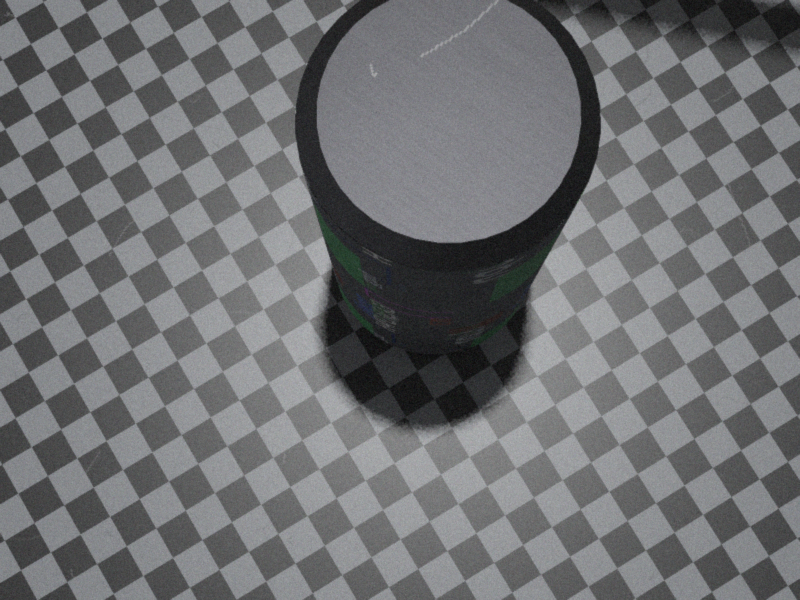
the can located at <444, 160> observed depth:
22.5 cm.
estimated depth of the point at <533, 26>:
22.8 cm.
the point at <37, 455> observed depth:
35.1 cm.
